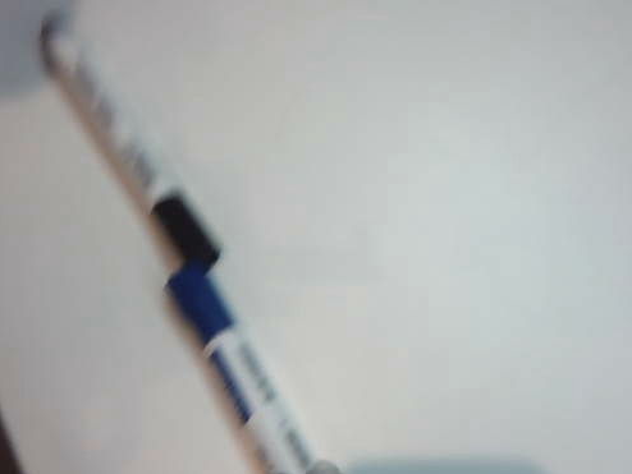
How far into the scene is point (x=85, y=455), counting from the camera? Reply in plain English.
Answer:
214mm.
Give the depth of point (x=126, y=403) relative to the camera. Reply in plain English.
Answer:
Its depth is about 220mm.
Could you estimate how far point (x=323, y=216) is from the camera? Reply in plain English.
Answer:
The camera is 241mm from point (x=323, y=216).
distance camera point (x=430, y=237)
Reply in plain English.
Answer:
It's 233mm away.
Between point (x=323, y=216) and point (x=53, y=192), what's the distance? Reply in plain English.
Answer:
Approximately 115mm.
